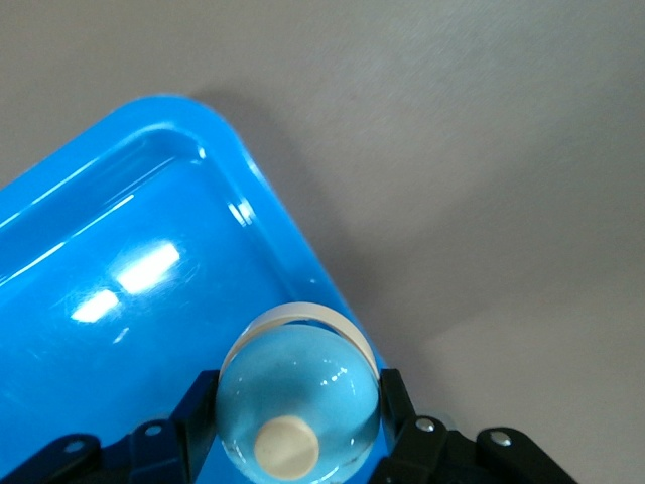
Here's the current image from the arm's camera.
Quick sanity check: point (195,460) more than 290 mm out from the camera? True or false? False.
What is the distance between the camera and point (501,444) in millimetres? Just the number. 100
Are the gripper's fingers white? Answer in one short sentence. No, the gripper's fingers are black.
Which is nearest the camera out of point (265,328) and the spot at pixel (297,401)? spot at pixel (297,401)
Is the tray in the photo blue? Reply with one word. Yes
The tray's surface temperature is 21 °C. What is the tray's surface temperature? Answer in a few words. 21 °C
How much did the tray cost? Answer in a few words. Can't tell from the photo.
